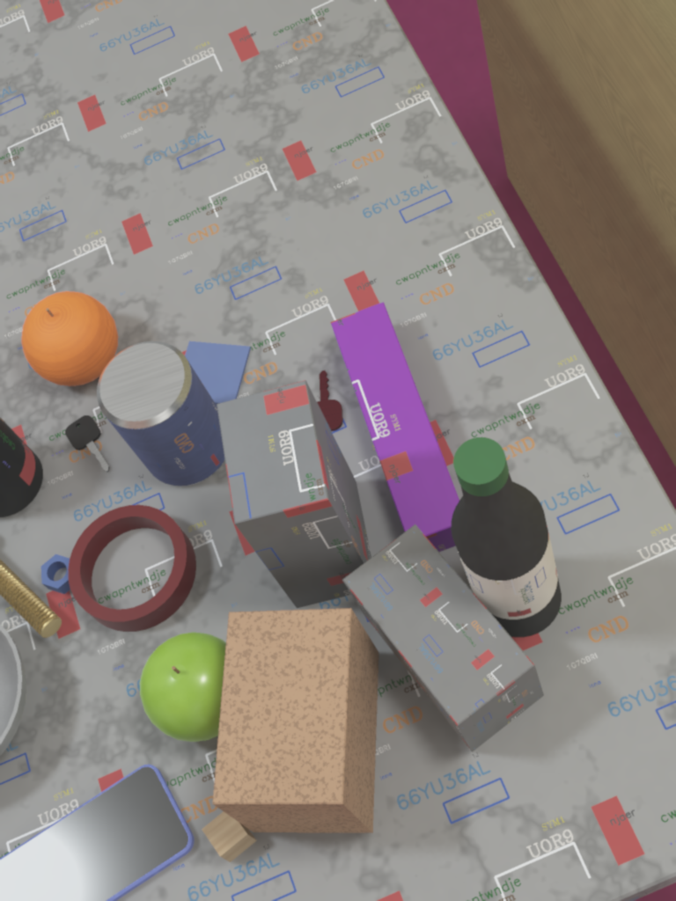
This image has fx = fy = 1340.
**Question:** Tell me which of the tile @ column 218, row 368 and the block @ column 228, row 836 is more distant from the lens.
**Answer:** The tile.

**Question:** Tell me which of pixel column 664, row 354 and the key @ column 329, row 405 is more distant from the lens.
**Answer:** Pixel column 664, row 354.

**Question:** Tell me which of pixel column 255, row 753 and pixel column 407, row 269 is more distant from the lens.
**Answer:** Pixel column 407, row 269.

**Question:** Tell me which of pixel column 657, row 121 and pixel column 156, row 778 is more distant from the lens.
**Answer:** Pixel column 657, row 121.

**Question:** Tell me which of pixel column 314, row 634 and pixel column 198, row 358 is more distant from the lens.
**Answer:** Pixel column 198, row 358.

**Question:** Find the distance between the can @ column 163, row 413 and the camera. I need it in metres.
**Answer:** 0.98 m.

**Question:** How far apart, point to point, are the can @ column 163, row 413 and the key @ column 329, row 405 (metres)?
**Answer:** 0.15 m.

